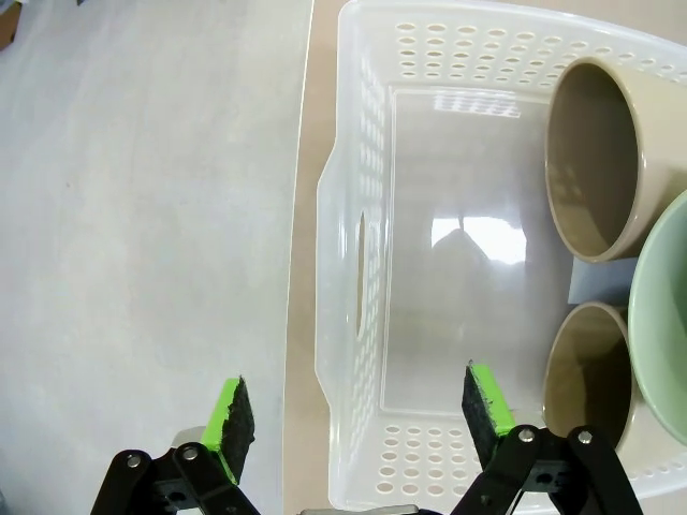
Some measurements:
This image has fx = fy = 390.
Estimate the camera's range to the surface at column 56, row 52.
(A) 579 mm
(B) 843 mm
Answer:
B
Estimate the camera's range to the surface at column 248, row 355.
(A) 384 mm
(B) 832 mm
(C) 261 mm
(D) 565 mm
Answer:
B
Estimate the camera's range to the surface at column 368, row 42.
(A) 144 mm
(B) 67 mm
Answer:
A
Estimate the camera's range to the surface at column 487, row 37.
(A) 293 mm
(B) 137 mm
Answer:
B
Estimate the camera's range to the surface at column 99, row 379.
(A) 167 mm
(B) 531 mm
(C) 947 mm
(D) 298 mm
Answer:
C
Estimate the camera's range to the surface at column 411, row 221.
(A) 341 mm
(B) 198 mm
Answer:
B
